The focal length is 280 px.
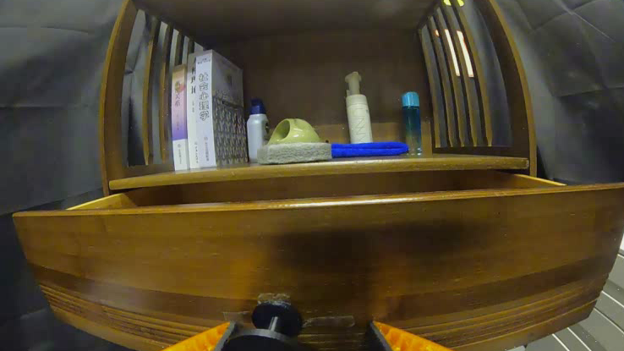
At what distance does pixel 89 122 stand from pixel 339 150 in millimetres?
891

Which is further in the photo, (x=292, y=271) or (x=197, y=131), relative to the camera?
(x=197, y=131)

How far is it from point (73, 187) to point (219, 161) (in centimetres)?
65.1

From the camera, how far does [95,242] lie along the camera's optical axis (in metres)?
0.137

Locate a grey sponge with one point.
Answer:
(294,150)

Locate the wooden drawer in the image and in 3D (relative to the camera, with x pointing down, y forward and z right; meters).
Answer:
(323, 249), at (0.041, 0.128, 0.006)

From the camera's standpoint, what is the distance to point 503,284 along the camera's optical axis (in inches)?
4.92

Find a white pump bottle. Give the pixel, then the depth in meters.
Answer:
(357, 110), 0.529 meters

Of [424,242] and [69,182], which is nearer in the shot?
[424,242]

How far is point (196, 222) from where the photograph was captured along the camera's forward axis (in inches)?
5.11

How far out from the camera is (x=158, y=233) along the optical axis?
0.132 metres

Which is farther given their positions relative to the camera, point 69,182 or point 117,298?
point 69,182

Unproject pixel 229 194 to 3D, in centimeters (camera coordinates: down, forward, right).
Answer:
(2.5, 32.3, -9.9)

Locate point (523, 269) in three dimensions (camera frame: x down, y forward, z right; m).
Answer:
(0.060, 0.123, 0.131)

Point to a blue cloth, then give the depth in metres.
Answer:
(370, 149), 0.455 metres

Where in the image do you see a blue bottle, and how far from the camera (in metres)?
[412, 121], 0.518 metres

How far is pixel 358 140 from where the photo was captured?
531mm

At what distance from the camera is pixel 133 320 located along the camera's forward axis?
0.142m

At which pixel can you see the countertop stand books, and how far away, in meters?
(213, 110), 0.450 meters

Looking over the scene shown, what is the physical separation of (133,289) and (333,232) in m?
0.139

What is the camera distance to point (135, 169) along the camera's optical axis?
1.204ft

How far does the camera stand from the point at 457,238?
0.405ft

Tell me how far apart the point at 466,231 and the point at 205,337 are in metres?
0.148
